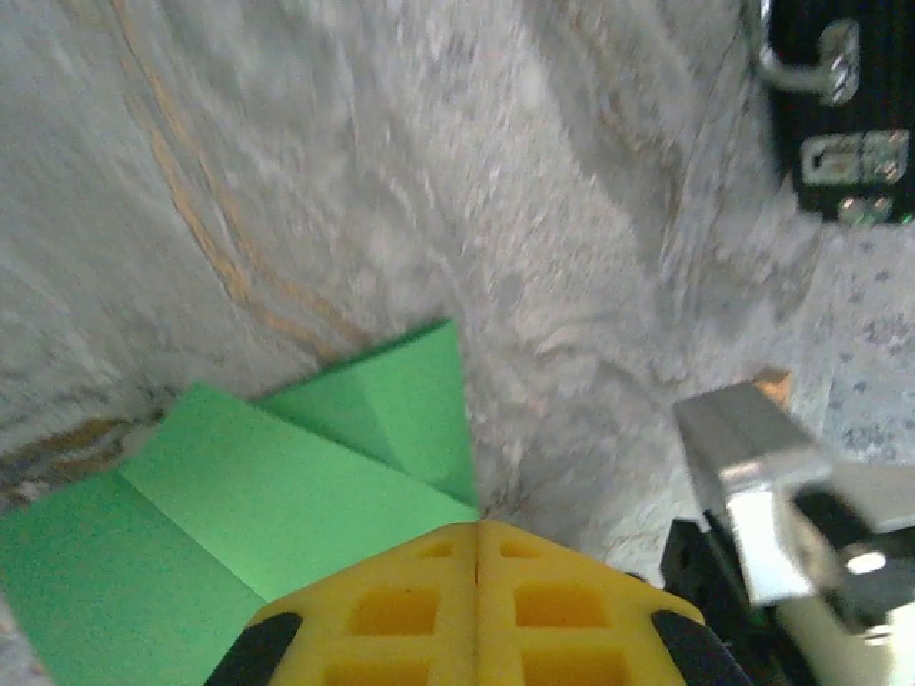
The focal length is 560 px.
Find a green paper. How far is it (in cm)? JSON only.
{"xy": [392, 406], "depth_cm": 13.3}
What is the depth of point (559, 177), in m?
0.165
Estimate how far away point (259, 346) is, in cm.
10.7
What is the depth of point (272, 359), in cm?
11.0
